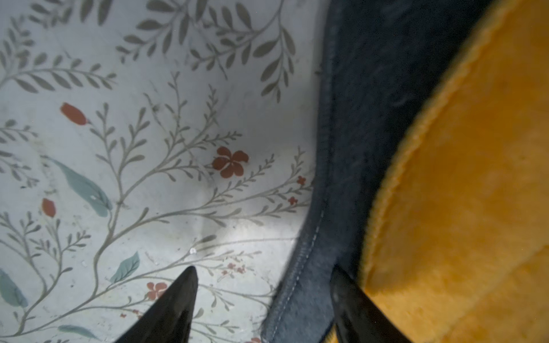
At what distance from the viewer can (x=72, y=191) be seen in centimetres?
9.0

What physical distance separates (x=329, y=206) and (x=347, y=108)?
3.9 centimetres

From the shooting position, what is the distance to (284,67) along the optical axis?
69 millimetres

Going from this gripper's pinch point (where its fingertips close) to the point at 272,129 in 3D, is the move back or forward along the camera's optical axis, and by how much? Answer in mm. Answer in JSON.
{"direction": "back", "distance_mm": 18}

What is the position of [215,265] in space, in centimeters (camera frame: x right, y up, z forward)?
(-2.8, -5.0, 10.5)

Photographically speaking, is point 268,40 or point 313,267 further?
point 313,267

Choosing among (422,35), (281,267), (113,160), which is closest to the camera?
(422,35)

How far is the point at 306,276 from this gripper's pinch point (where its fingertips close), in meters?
0.023

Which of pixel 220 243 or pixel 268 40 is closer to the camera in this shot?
pixel 268 40

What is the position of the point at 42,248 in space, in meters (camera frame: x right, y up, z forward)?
(-0.120, -0.041, 0.103)

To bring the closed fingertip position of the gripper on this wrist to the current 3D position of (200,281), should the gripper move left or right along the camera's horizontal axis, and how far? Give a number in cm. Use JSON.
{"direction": "left", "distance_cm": 3.8}

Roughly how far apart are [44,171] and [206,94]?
0.271 ft

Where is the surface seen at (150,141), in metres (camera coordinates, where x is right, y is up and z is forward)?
(-0.048, 0.010, 0.080)

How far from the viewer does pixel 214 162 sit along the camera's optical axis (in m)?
0.083

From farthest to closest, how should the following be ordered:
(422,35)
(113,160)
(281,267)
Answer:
(281,267), (113,160), (422,35)

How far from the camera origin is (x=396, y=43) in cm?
6.2

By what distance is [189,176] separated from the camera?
0.086 meters

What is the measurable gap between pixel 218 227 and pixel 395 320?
0.100 metres

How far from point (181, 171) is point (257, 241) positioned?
49mm

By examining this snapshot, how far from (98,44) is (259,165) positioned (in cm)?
7.0

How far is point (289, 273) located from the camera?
10.6cm

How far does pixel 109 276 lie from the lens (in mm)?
110

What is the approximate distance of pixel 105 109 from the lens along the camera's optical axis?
76 millimetres

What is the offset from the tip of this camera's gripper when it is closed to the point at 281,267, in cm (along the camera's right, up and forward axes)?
(0.8, 0.1, 0.9)

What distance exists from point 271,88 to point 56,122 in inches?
3.47

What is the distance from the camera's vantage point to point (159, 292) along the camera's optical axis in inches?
4.49
